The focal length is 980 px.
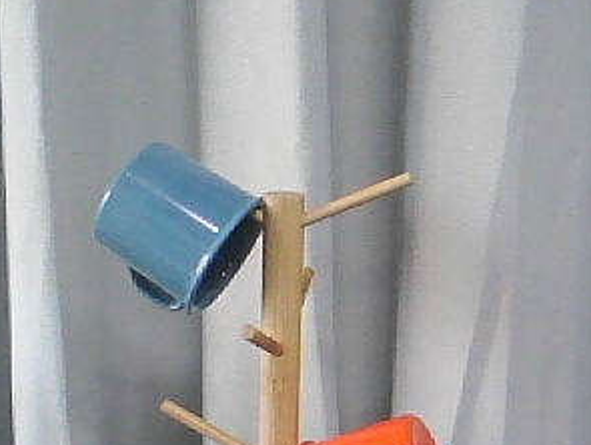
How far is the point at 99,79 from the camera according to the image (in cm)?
68.3

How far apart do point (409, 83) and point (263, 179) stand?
0.115 metres

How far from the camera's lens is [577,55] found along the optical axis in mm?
601

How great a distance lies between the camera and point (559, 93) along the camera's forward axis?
1.981ft

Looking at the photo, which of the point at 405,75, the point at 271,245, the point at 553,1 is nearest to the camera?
the point at 271,245

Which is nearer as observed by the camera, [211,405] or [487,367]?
[487,367]

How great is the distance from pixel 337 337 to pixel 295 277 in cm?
16.2

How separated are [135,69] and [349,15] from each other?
0.150 metres

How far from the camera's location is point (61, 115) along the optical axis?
0.669 meters

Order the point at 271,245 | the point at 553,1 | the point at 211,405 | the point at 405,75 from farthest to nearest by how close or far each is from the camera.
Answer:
the point at 211,405, the point at 405,75, the point at 553,1, the point at 271,245

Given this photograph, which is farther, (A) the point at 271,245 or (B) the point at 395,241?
(B) the point at 395,241

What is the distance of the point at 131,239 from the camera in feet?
1.738

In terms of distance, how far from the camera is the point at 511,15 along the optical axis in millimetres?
594

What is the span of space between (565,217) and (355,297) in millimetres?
154

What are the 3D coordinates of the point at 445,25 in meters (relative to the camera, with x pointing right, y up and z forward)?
(0.093, 0.121, 0.613)

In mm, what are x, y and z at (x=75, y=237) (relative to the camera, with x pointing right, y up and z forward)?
(-149, -11, 690)

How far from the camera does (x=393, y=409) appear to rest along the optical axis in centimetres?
67.6

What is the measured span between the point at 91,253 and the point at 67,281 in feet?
0.082

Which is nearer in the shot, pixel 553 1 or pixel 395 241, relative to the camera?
pixel 553 1

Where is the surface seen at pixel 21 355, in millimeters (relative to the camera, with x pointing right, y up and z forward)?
(-187, -92, 695)

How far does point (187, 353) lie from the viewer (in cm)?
72.1

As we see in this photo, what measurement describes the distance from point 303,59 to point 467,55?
4.11 inches

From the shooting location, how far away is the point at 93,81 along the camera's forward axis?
680mm
